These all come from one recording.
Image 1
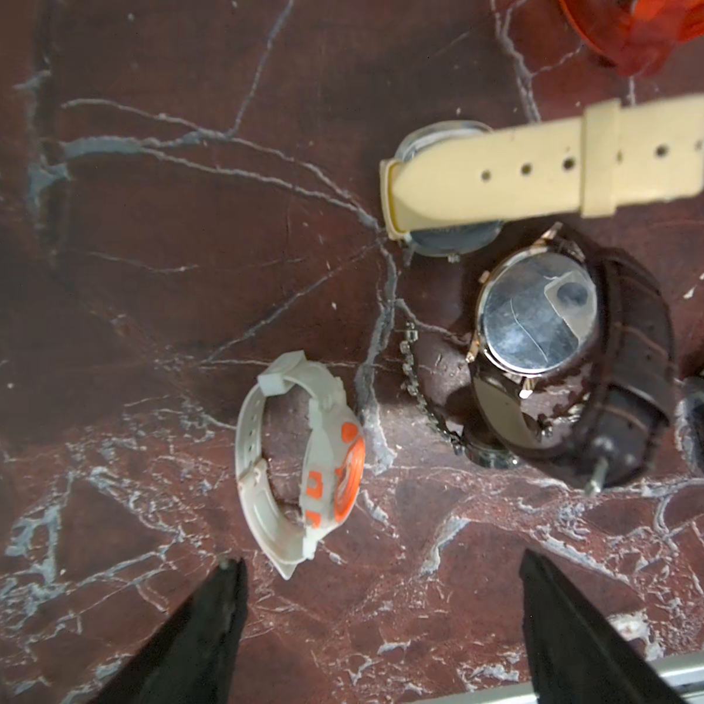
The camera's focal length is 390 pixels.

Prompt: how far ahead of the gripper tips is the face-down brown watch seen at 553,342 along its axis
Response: The forward offset of the face-down brown watch seen at 553,342 from the gripper's fingertips along the gripper's pointing direction is 54 mm.

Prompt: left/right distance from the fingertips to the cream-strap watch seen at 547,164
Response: Lining my fingers up with the cream-strap watch seen at 547,164 takes a sideways move of 29 mm to the right.

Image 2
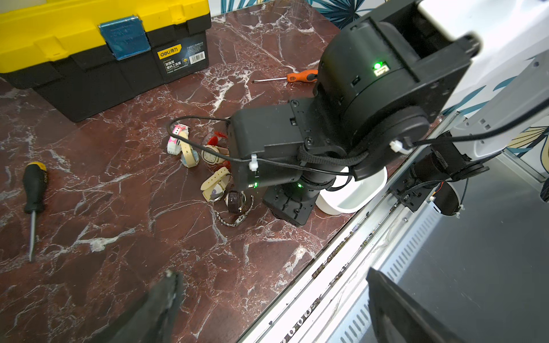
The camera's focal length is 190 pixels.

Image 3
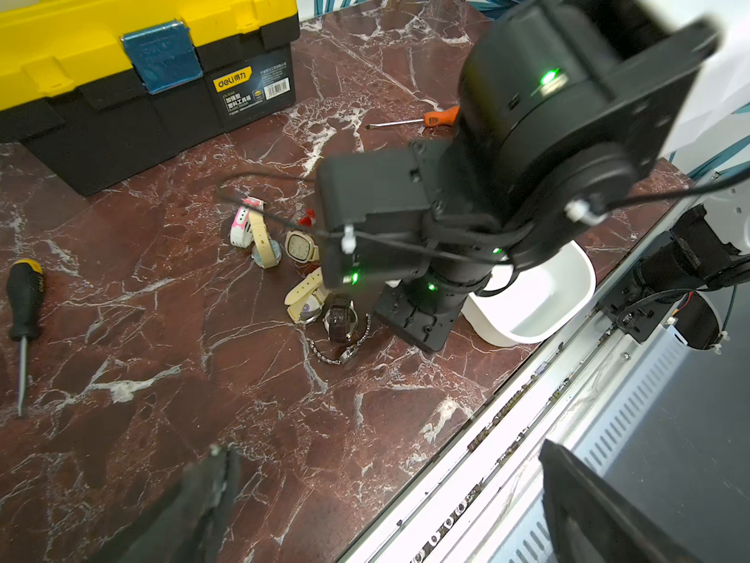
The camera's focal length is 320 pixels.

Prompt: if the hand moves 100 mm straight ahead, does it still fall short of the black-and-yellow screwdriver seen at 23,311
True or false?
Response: true

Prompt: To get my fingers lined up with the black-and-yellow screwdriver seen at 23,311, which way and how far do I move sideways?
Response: The TCP must translate sideways to align with the black-and-yellow screwdriver seen at 23,311, by 383 mm to the left.

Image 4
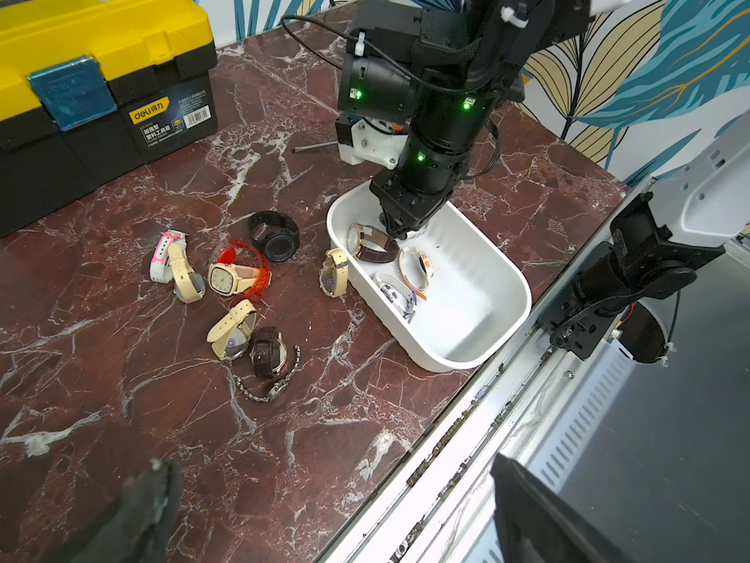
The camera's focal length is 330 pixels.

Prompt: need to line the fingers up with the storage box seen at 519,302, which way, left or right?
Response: Horizontally, the storage box seen at 519,302 is offset from the gripper to the right.

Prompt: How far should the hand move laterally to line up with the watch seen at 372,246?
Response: Measured left/right from the fingertips, the watch seen at 372,246 sits 54 mm to the right.

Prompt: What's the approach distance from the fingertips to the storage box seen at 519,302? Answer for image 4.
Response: The fingertips would draw level with the storage box seen at 519,302 after a forward move of 274 mm.

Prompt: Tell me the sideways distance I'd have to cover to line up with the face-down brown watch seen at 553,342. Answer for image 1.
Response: The left/right displacement of the face-down brown watch seen at 553,342 relative to the tool tip is 56 mm to the right.

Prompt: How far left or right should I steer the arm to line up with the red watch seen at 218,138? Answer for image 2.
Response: The left-right offset of the red watch seen at 218,138 with respect to the end effector is 126 mm to the left.

